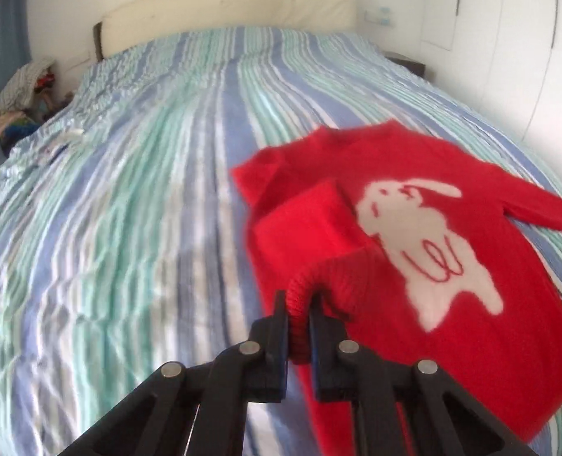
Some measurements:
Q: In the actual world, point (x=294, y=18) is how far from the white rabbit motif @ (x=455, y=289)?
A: roughly 158.7 cm
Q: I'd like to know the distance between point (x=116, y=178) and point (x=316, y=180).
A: roughly 30.7 cm
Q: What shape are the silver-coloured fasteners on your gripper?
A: They are round.
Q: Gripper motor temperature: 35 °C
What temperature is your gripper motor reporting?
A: My gripper motor is reporting 35 °C.
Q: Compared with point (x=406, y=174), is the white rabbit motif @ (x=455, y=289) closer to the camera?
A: yep
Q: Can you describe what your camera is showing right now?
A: My black gripper is in front of a red sweater with a white animal design, with one sleeve at the gripper's fingers, on a bed with a blue, green and white striped cover in a bedroom.
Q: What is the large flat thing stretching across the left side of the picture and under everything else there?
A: A bed with a striped cover
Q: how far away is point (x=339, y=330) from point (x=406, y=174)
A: roughly 30.0 cm
